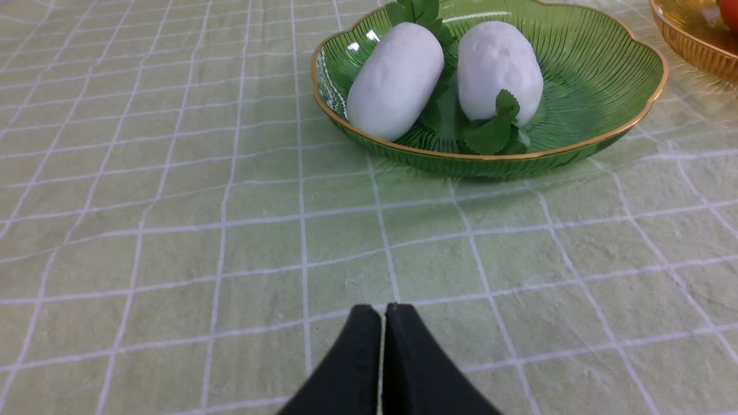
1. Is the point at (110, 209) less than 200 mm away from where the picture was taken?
No.
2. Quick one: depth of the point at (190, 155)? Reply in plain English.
The depth of the point at (190, 155) is 38.1 cm.
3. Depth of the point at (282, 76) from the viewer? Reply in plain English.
From where the picture was taken, the point at (282, 76) is about 46.0 cm away.
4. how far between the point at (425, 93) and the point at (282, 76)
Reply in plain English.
Between the point at (425, 93) and the point at (282, 76), the distance is 15.4 cm.
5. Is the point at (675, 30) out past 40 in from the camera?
No.
